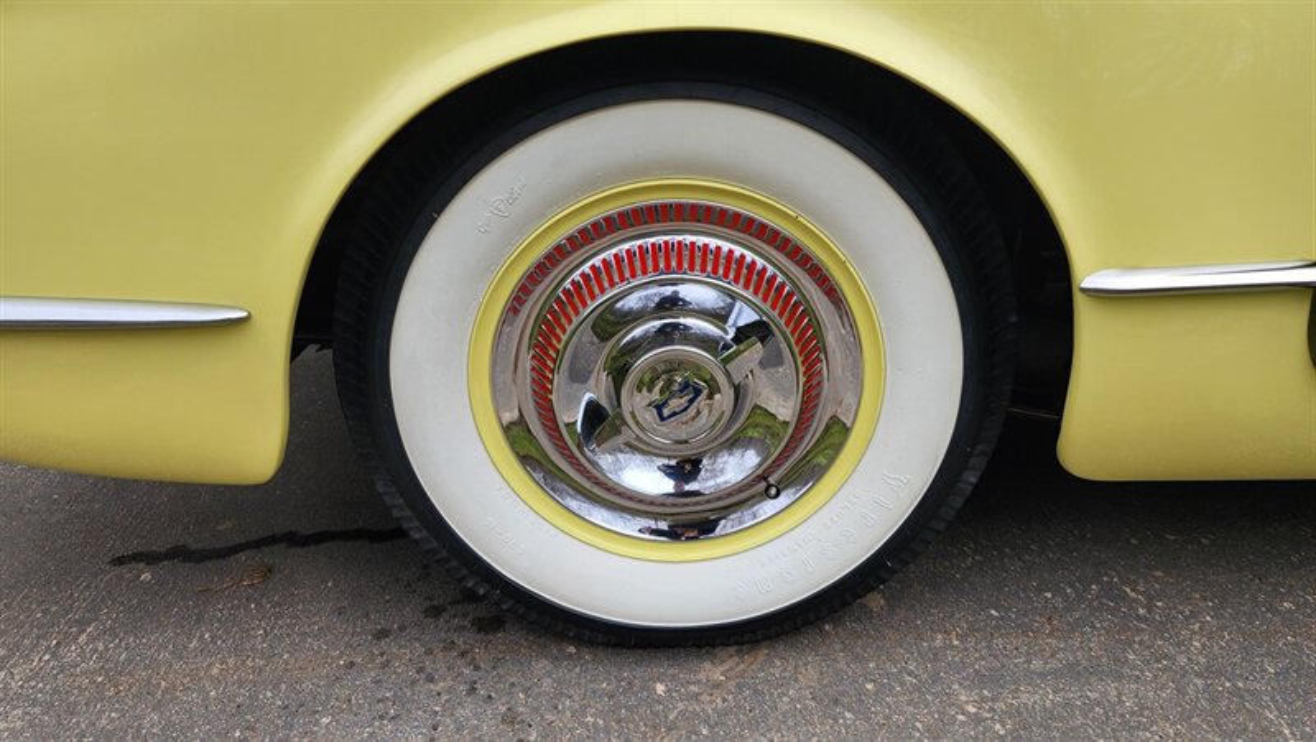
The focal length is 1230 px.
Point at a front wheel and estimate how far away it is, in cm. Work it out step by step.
Location: (676, 357)
Edge pixels: (341, 382), (1007, 338)
Apparent size = √((1007 - 341)² + (382 - 338)²) = 667 px
True size ≈ 68.5 cm
Distance = focal length · true size / apparent size = 1230 · 68.5 / 667 = 126.3 cm
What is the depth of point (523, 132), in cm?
117.0
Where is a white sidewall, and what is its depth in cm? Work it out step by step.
Location: (637, 160)
Edge pixels: (390, 367), (958, 343)
Apparent size = √((958 - 390)² + (367 - 343)²) = 569 px
True size ≈ 57.6 cm
Distance = focal length · true size / apparent size = 1230 · 57.6 / 569 = 124.5 cm
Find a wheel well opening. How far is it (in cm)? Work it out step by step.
Location: (760, 64)
Edge pixels: (398, 130), (1050, 216)
Apparent size = √((1050 - 398)² + (216 - 130)²) = 658 px
True size ≈ 64.2 cm
Distance = focal length · true size / apparent size = 1230 · 64.2 / 658 = 120.0 cm
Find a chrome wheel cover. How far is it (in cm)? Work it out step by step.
Location: (675, 371)
Edge pixels: (491, 380), (862, 361)
Apparent size = √((862 - 491)² + (380 - 361)²) = 371 px
True size ≈ 38.4 cm
Distance = focal length · true size / apparent size = 1230 · 38.4 / 371 = 127.3 cm
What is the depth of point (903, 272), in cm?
121.8
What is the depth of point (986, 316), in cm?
123.5
